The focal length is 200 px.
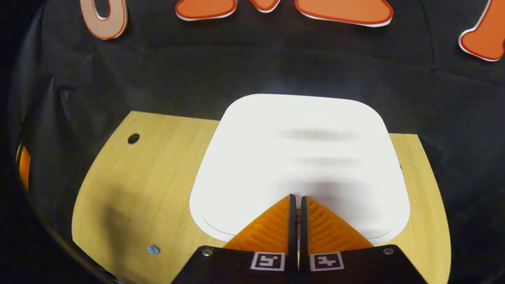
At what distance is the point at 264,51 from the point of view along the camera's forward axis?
310mm

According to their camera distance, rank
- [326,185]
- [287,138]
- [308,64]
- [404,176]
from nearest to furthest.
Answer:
1. [326,185]
2. [287,138]
3. [308,64]
4. [404,176]

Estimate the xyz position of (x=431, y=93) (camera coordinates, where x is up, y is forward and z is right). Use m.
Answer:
(0.111, 0.283, 0.387)

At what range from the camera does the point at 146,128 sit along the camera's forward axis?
650 millimetres

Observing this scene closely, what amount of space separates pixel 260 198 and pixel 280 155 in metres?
0.061

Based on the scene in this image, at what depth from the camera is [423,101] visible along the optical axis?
315mm

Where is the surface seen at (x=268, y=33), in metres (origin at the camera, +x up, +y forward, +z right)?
(0.197, 0.273, 0.017)

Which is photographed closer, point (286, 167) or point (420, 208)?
point (286, 167)

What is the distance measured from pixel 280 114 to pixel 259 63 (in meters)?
0.160

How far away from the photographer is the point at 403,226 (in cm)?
11.7

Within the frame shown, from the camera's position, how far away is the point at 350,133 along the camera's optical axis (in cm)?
21.3

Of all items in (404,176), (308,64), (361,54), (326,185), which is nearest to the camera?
(326,185)

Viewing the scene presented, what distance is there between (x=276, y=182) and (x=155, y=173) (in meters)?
0.465

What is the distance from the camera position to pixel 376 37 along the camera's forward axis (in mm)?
223

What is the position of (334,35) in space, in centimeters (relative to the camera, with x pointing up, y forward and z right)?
(18.9, 24.4, 12.2)

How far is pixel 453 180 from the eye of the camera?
42.0 cm

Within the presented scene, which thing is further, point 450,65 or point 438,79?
point 438,79

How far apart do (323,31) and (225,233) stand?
0.323 metres

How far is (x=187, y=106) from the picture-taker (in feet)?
1.854

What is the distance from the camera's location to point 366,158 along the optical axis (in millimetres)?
190

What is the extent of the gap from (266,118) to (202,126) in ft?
1.392

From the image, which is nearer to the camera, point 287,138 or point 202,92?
point 287,138

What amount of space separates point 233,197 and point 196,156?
401mm
